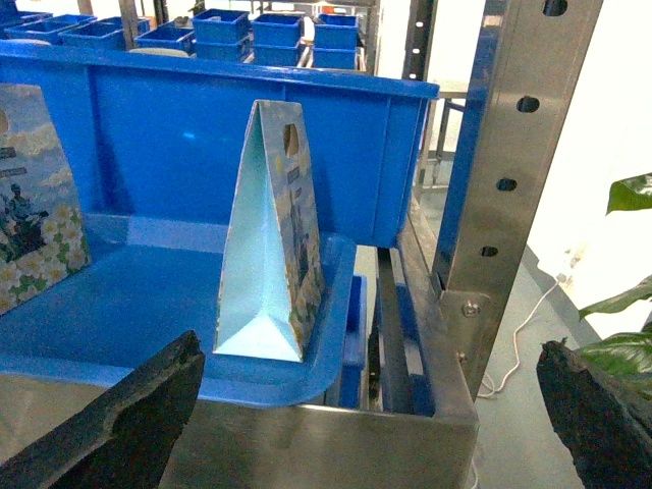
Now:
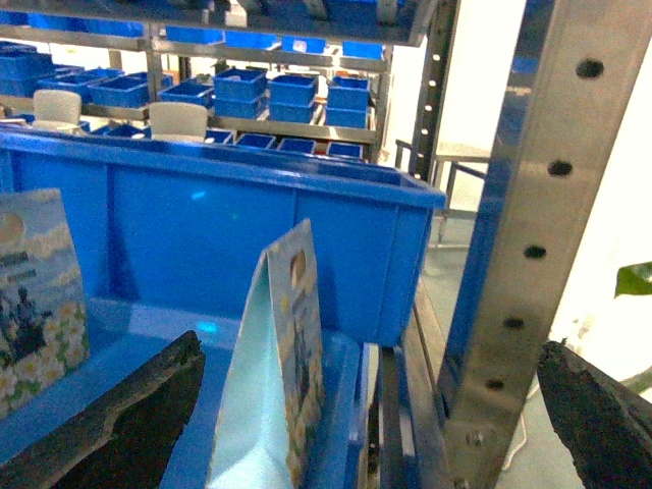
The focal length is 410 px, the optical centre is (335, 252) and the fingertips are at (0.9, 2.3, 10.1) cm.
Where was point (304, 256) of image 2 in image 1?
[297, 134]
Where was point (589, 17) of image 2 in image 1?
out of view
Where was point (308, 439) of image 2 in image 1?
[309, 314]
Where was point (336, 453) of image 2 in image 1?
[336, 324]
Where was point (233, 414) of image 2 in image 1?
[235, 278]
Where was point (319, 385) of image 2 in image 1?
[317, 272]
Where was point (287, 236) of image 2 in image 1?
[279, 102]
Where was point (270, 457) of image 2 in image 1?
[274, 320]
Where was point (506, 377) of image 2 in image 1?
[500, 243]
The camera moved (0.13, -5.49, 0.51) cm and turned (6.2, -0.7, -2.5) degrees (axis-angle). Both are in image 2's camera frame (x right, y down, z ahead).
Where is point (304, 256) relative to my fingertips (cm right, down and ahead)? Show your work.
In image 1: (297, 134)
Lens distortion: small
With the camera's turn undone = (297, 134) rotated by (-6.2, 0.7, 2.5) degrees = (307, 179)
Parallax in y = 179 - 256 = -77 px
Pixels from centre = 179 - 252 = -73 px
Depth = (focal length * move down - pixels from centre * move ahead) / parallax = (410 * (-5.49) - (-73) * 0.51) / (-77) = (-2250.9 - (-37.23)) / (-77) = -2213.67 / (-77) = 28.7 cm
Right of the camera = (x - centre x) * depth / focal length = (304 - 335) * 28.7 / 410 = -2.2 cm
Down from the camera = (y - centre y) * depth / focal length = (256 - 252) * 28.7 / 410 = 0.3 cm
Offset = (right, down, depth) - fingertips = (-2.2, 0.3, 28.7) - (0.9, 2.3, 10.1) = (-3.1, -2.0, 18.6) cm
Between the fingers? no
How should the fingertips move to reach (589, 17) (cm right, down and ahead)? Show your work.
In image 1: out of view, so can't triangulate
Depth ~ 19.1 cm
Right of the camera = (x - centre x) * depth / focal length = (589 - 335) * 19.1 / 410 = 11.8 cm
Down from the camera = (y - centre y) * depth / focal length = (17 - 252) * 19.1 / 410 = -10.9 cm
Offset = (right, down, depth) - fingertips = (11.8, -10.9, 19.1) - (0.9, 2.3, 10.1) = (10.9, -13.2, 9.0) cm
Between the fingers? no
